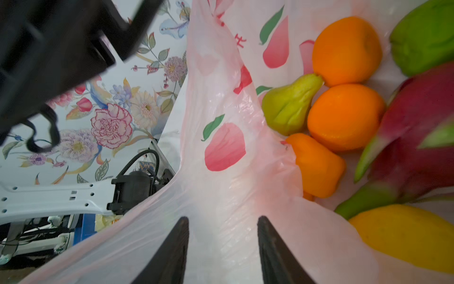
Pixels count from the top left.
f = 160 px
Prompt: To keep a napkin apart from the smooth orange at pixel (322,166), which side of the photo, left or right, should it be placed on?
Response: left

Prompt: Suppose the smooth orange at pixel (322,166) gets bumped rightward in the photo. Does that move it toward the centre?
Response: no

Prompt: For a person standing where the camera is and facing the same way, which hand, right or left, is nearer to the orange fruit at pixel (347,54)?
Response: right

